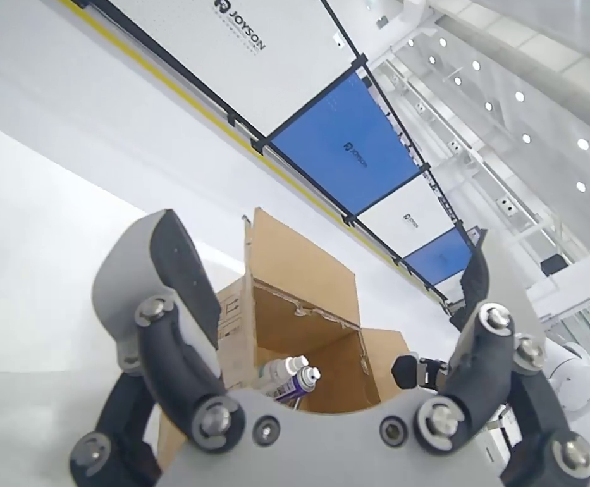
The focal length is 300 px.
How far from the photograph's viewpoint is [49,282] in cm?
39.5

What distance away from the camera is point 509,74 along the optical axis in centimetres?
496.4

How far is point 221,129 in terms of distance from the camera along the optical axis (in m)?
2.373

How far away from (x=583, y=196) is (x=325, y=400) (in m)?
6.979

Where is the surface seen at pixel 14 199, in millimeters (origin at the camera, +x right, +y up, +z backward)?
(-360, 56, -407)

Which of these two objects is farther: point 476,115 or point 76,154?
point 476,115

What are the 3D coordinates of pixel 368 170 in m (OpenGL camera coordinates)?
(0.759, 0.756, -3.024)

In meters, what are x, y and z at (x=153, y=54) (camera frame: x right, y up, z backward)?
(-1.012, 1.342, -2.118)

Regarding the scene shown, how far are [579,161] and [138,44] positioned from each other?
692.6cm

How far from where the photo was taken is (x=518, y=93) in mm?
5029

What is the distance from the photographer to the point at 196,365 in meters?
0.080

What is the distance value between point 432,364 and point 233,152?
218.3cm

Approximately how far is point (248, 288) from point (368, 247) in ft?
11.554

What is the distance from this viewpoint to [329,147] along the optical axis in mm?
2761

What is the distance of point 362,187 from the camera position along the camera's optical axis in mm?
3189

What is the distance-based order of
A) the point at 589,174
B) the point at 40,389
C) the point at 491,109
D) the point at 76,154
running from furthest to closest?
the point at 491,109
the point at 589,174
the point at 76,154
the point at 40,389

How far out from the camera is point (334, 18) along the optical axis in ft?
6.356

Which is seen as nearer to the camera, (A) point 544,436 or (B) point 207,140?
(A) point 544,436

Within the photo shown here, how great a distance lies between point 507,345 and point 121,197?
1522 millimetres

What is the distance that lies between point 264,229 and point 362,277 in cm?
273.3

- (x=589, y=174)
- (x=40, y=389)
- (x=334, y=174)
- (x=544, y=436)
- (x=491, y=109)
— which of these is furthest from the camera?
(x=491, y=109)

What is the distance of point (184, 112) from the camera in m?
2.086

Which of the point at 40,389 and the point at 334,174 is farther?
the point at 334,174
